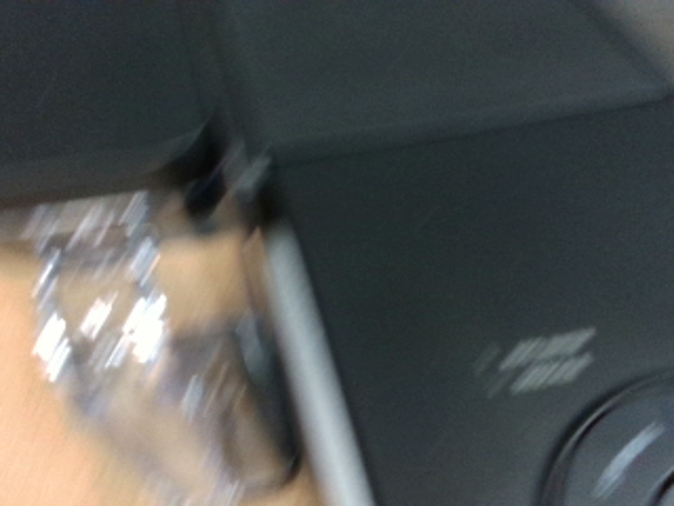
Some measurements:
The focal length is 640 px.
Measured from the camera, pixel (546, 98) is 6 in away.
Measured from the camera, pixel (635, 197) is 5 in away.
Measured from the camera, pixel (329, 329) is 5 in away.
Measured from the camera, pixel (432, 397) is 4 in away.
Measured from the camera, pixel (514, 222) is 5 in away.
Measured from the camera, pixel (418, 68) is 7 in away.
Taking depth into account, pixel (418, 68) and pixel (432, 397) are 4 in apart.
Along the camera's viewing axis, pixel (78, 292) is 6 in out.
